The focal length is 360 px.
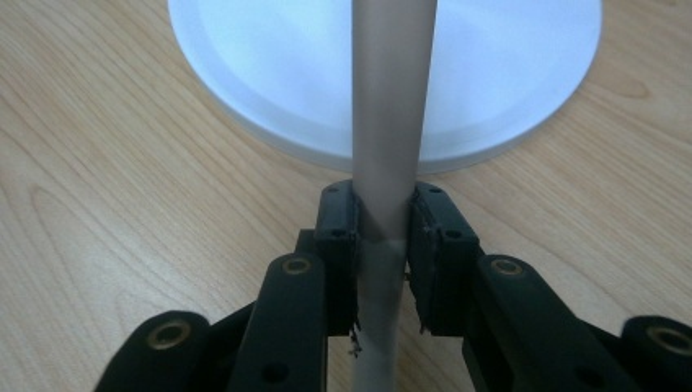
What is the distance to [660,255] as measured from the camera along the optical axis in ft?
0.465

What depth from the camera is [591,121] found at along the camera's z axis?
16.1 cm

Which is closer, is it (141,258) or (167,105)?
(141,258)

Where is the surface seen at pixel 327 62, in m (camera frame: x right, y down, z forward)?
(-0.008, -0.059, 0.156)

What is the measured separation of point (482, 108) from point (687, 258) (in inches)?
3.98

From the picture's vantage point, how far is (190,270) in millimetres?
134

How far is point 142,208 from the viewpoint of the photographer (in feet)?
0.466

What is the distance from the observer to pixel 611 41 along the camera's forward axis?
17.8 centimetres

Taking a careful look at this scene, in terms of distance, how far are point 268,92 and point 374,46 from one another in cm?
9.0

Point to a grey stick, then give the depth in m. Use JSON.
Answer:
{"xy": [390, 121], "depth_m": 0.077}

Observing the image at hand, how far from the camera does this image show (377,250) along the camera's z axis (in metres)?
0.093

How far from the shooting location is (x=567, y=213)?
0.146 m

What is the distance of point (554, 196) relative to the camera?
149 millimetres

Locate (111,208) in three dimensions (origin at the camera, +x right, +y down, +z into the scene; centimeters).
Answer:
(-9.4, 0.5, 14.2)

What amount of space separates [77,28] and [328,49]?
0.418 feet

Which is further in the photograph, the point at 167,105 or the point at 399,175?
the point at 167,105

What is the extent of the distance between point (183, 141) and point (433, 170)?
0.107 m

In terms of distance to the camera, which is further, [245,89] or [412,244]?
[245,89]
